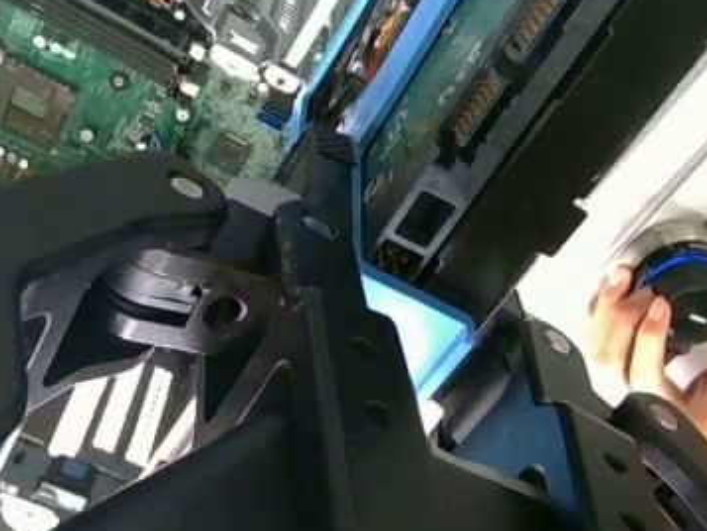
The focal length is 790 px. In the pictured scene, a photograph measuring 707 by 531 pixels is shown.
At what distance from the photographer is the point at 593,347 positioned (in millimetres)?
504

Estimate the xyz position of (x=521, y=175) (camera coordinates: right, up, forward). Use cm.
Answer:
(2.5, 1.4, 11.9)

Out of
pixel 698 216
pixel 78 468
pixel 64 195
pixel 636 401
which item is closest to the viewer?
pixel 64 195

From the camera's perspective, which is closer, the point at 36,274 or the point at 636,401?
the point at 36,274

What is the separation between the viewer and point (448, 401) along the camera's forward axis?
13.0 centimetres

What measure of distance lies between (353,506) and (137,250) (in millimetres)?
47

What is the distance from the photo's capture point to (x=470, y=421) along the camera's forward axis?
12.7cm

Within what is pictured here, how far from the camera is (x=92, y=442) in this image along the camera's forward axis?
44.4 cm

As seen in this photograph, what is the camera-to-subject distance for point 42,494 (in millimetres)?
399

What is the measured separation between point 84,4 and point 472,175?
340mm

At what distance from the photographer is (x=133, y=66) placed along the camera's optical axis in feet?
1.369

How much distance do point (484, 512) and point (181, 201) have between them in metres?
0.056

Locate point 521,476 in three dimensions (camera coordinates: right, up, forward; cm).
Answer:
(2.2, -2.8, 10.3)

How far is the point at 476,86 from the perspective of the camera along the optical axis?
117 millimetres

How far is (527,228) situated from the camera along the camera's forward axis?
0.405 feet

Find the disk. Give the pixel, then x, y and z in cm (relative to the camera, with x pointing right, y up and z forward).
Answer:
(504, 50), at (2.2, 3.1, 11.3)

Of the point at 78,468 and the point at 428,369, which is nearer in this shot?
the point at 428,369

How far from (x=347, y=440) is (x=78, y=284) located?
0.039 metres
